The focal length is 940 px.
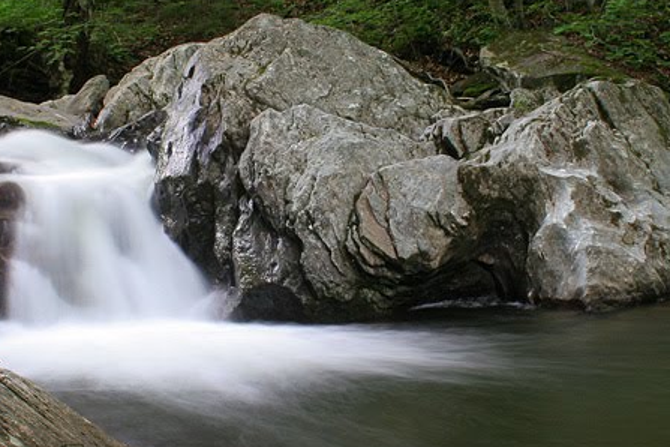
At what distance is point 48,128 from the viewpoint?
12.3 metres

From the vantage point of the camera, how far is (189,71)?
34.8 feet

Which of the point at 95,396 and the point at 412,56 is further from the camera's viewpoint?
the point at 412,56

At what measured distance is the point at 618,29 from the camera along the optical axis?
12024 millimetres

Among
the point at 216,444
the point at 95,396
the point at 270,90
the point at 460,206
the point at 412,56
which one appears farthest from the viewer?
the point at 412,56

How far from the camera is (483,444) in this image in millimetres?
5133

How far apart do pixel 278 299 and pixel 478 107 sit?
413 centimetres

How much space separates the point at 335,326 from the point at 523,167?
7.60ft

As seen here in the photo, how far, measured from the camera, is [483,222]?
8.69 m

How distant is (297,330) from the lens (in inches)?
328

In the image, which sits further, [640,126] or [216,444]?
[640,126]

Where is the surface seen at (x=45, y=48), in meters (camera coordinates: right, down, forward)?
(-4.77, -2.88, 15.43)

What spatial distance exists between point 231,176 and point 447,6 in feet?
19.4

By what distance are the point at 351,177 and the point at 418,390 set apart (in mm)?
2862

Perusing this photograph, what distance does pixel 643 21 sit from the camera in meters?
12.2

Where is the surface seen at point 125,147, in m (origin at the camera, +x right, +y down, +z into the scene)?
(-2.59, -0.93, 11.55)

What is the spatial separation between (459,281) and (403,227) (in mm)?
998

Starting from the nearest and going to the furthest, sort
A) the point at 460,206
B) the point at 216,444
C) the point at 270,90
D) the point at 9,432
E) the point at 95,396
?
the point at 9,432 < the point at 216,444 < the point at 95,396 < the point at 460,206 < the point at 270,90

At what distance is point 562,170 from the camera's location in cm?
896

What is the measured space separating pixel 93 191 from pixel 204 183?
4.29 feet

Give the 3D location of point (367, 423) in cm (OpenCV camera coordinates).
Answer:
(19, 120, 561)

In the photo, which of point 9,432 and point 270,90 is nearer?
point 9,432

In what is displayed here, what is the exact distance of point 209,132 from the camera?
31.8ft
